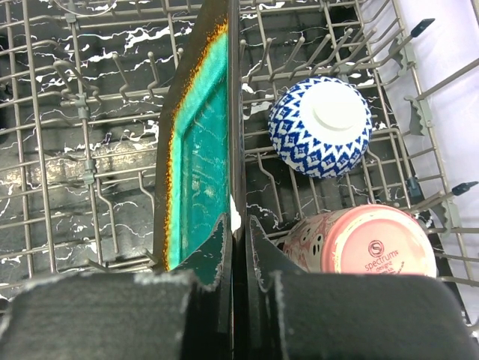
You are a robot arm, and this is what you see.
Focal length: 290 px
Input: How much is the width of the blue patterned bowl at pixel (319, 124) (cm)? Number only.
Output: 10.2
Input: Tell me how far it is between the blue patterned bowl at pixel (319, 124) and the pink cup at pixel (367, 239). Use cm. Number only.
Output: 12.7
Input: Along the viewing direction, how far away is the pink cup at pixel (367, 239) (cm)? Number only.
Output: 20.5
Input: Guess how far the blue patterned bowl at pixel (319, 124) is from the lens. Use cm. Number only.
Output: 28.6
